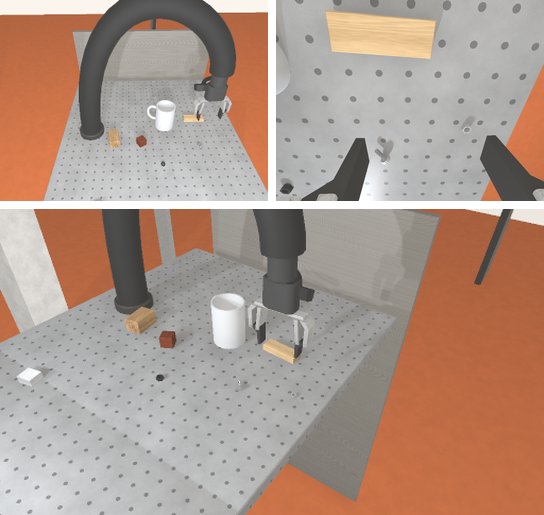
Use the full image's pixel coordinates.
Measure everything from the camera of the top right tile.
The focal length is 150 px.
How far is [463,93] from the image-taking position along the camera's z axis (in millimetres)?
151

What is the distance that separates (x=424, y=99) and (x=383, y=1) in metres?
0.091

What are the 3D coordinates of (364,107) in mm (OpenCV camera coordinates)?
(-48, 7, 155)

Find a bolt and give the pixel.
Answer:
(383, 157)

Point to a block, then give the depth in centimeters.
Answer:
(380, 35), 10.9 centimeters

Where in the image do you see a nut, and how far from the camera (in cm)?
[466, 130], 17.1 cm

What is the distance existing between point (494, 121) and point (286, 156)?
0.256 meters

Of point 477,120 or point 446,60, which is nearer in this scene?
point 446,60

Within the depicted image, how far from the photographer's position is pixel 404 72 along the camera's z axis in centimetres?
13.8

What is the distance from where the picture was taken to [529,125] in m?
1.371

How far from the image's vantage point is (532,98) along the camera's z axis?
1.236m

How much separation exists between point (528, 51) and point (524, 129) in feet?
5.335

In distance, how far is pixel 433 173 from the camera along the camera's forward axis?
209 mm

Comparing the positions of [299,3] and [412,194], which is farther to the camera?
[412,194]

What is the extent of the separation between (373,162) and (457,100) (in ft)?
0.436

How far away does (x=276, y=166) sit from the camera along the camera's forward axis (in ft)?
0.633

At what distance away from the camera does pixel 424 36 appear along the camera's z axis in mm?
110

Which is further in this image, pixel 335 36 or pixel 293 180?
pixel 293 180

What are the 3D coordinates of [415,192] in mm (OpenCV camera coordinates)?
(8, 142, 229)

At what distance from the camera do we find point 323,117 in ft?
0.522
